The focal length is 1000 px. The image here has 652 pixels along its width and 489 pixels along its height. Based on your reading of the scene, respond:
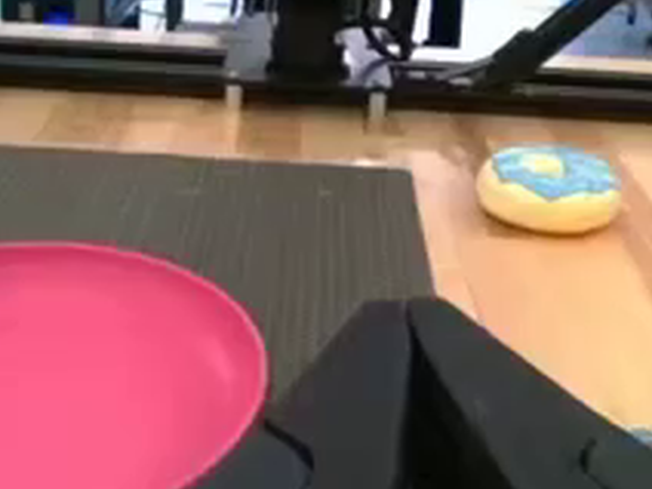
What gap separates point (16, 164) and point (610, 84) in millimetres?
464

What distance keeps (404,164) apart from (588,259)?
157 millimetres

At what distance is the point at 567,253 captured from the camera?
547mm

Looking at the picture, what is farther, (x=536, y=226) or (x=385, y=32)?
(x=385, y=32)

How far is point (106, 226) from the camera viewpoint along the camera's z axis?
54.0cm

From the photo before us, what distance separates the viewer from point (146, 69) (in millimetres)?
758

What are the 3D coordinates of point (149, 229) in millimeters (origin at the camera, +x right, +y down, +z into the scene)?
(-95, -9, 540)

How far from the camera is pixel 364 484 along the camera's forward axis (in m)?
0.067

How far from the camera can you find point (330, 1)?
720mm

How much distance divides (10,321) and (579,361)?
25.0 cm

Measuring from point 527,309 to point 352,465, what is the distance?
42.8 cm

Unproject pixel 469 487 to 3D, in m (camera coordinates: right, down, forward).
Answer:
(0.011, 0.018, 0.077)

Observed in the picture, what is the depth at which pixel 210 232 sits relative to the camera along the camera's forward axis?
1.774 ft

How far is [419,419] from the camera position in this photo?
0.087 meters

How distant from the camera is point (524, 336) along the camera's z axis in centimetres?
46.4

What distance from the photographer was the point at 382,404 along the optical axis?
79 millimetres

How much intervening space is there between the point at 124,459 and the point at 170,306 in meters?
0.094

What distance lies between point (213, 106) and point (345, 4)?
0.404ft

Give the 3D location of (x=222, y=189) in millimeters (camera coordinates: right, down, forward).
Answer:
(-61, -34, 595)
